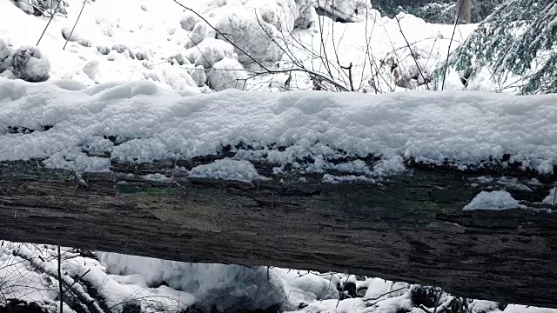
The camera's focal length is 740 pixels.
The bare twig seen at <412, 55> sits 117.1 in from the camera.
